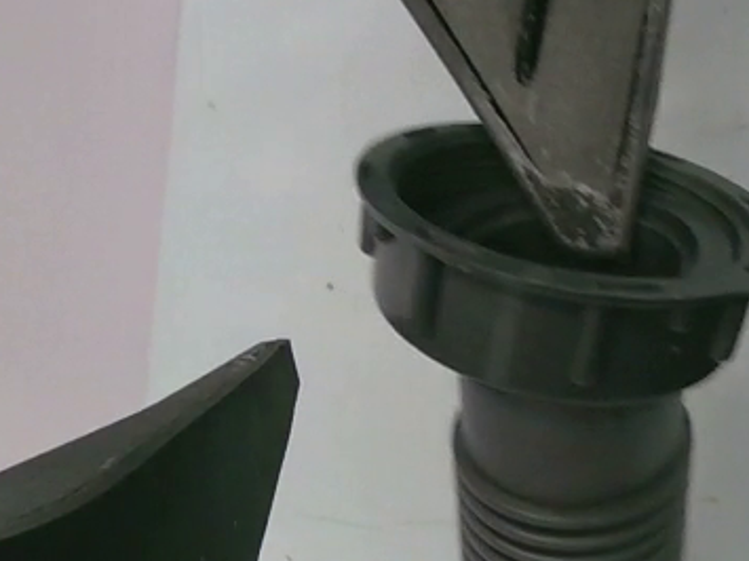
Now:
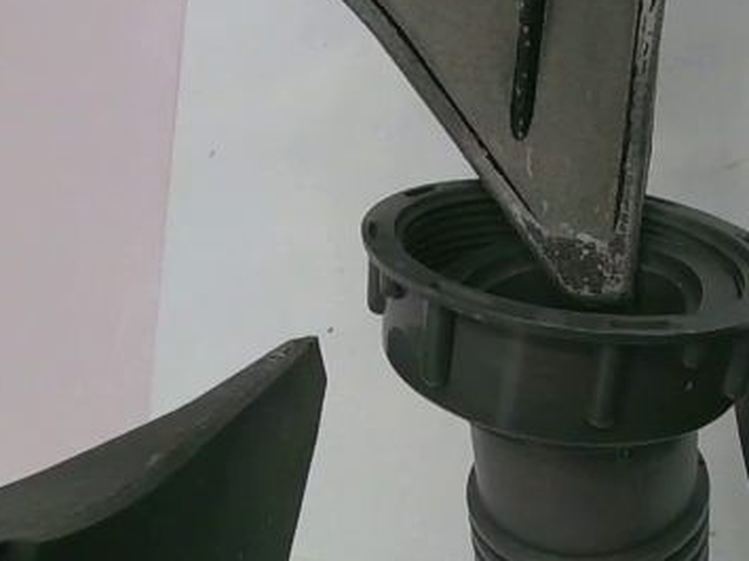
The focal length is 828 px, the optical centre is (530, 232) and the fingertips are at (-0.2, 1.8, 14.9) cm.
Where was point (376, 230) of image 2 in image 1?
[369, 172]
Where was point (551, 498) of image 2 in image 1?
[535, 449]
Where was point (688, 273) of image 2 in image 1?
[686, 232]
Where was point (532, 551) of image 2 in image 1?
[515, 500]
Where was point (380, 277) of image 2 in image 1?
[370, 220]
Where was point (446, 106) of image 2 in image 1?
[450, 46]
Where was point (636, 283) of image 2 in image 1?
[634, 238]
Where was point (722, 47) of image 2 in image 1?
[739, 0]
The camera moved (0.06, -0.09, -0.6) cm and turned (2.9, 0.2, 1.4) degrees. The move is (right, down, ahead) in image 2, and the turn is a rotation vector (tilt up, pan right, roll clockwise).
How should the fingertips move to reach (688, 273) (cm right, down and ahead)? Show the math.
Same point in image 1: (686, 232)
Lens distortion: small
With the camera's turn undone = (686, 232) rotated by (-2.9, -0.2, -1.4) degrees = (684, 270)
Disparity in x = 684 − 688 = -4 px, too small to triangulate
Estimated depth ≈ 14.3 cm
Right of the camera = (x − centre x) × depth / focal length = (688 − 530) × 14.3 / 828 = 2.7 cm
Down from the camera = (y − centre y) × depth / focal length = (273 − 232) × 14.3 / 828 = 0.7 cm
Offset = (right, down, depth) − fingertips = (2.7, 0.7, 14.3) − (-0.2, 1.8, 14.9) = (2.9, -1.1, -0.6) cm
Between the fingers? maybe
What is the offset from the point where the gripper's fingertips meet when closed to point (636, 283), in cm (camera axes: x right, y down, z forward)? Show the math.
Same point in image 1: (634, 238)
Lens distortion: small
With the camera's turn undone = (634, 238) rotated by (-2.9, -0.2, -1.4) degrees = (632, 277)
Disparity in y = 277 − 283 = -6 px, too small to triangulate
Estimated depth ≈ 14.8 cm
Right of the camera = (x − centre x) × depth / focal length = (636 − 530) × 14.8 / 828 = 1.9 cm
Down from the camera = (y − centre y) × depth / focal length = (283 − 232) × 14.8 / 828 = 0.9 cm
Offset = (right, down, depth) − fingertips = (1.9, 0.9, 14.8) − (-0.2, 1.8, 14.9) = (2.1, -0.9, -0.1) cm
Between the fingers? maybe
